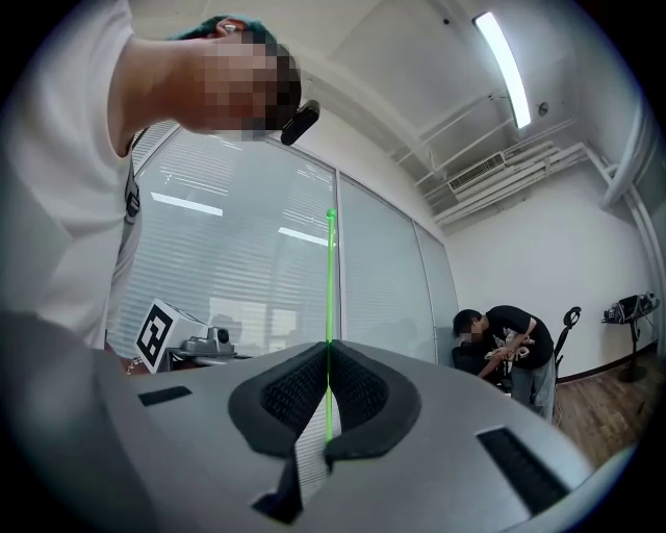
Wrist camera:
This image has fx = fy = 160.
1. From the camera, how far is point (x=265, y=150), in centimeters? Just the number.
86
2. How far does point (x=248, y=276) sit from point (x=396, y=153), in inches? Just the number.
104
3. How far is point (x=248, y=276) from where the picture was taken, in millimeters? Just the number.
600
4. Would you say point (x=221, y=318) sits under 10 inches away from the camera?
No.
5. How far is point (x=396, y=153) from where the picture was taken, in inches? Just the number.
81
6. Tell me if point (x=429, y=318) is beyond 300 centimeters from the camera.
No.
